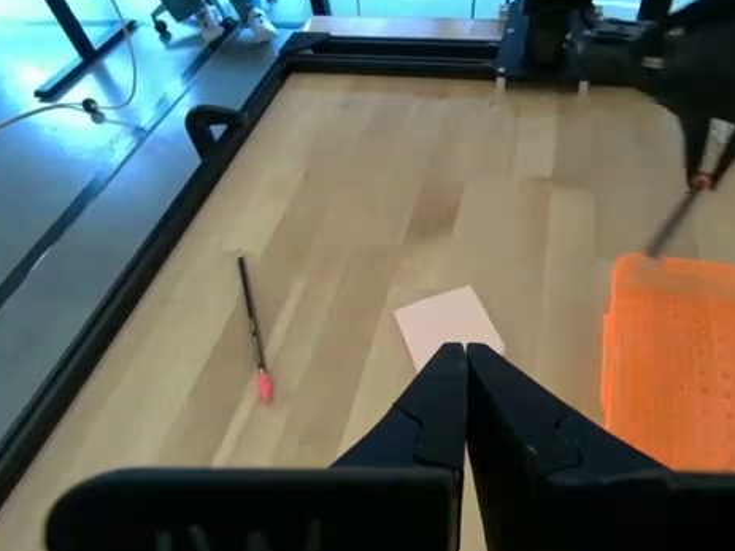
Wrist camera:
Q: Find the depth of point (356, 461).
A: Approx. 6.1 cm.
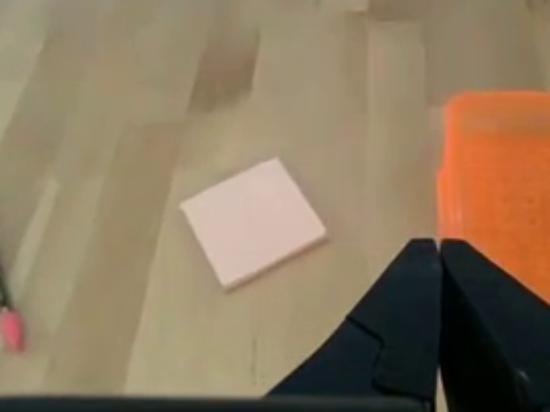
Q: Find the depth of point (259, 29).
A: Approx. 57.2 cm.
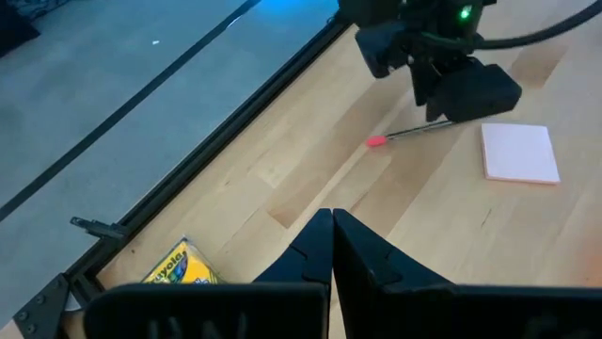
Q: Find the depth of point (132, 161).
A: Approx. 142.3 cm.
